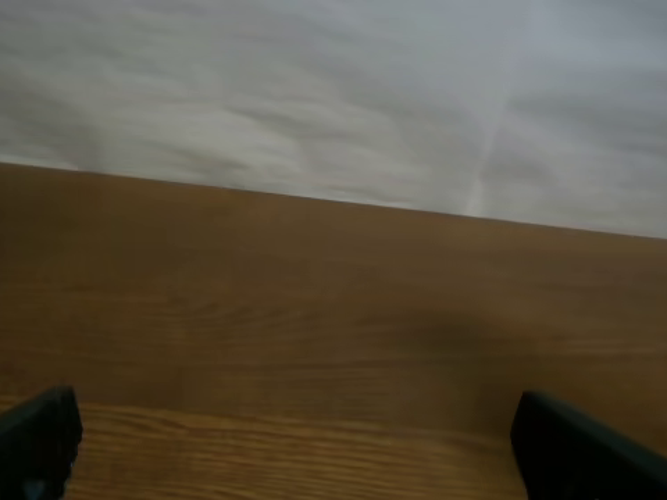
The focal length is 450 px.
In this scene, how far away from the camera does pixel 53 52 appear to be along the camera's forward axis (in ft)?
1.75

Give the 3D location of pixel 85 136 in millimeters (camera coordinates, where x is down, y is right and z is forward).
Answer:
(-156, -341, 587)

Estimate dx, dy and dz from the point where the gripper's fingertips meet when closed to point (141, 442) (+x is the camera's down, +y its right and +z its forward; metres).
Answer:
(0.086, -0.113, 0.178)

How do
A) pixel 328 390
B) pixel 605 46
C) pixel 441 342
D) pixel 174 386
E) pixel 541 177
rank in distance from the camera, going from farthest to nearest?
pixel 541 177
pixel 605 46
pixel 441 342
pixel 328 390
pixel 174 386

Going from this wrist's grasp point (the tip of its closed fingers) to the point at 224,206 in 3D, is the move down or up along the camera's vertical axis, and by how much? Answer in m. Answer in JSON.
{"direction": "up", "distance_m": 0.094}

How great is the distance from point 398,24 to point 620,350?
1.402ft

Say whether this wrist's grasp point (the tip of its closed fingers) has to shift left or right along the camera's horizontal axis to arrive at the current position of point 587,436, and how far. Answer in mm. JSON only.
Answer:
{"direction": "right", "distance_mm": 51}

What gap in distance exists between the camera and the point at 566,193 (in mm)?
682

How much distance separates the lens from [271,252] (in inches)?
19.85

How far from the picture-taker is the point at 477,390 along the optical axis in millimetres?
367

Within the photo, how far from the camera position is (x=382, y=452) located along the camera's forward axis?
30.2 cm

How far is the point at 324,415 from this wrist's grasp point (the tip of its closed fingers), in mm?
237

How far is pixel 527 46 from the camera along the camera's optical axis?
57.6cm

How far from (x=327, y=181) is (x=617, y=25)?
0.40m

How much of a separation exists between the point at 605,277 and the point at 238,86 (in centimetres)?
51.5

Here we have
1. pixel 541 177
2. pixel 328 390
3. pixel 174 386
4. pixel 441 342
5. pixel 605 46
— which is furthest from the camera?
pixel 541 177

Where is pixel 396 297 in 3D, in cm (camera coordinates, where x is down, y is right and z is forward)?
(4.9, 6.3, 46.6)

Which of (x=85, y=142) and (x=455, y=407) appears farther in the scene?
(x=85, y=142)

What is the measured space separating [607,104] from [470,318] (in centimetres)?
37.8

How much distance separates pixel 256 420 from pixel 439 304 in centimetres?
23.6

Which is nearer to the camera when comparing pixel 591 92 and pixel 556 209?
pixel 591 92

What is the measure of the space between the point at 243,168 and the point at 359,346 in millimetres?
344

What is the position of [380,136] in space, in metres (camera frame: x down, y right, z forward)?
(-0.153, 0.061, 0.619)

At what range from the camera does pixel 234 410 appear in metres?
0.31

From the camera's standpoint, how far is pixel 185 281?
1.407 feet

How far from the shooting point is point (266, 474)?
0.892ft

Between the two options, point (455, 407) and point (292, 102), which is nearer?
point (455, 407)
